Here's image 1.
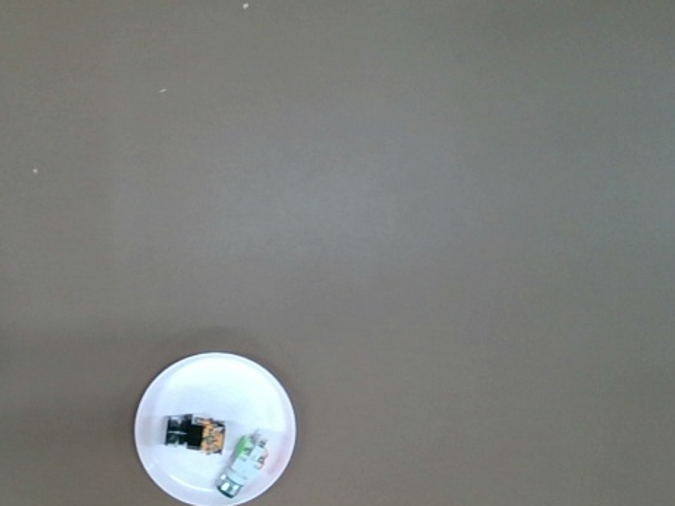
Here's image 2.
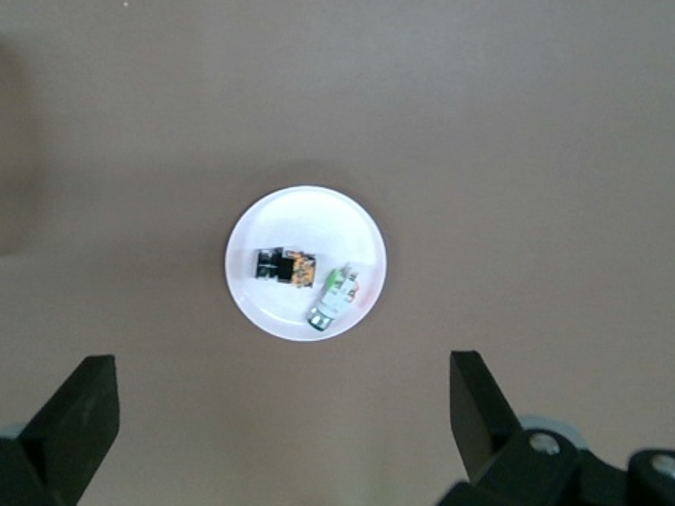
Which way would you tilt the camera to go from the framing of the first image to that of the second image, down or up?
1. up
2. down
2
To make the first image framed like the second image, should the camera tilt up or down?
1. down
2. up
1
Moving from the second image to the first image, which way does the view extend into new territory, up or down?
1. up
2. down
1
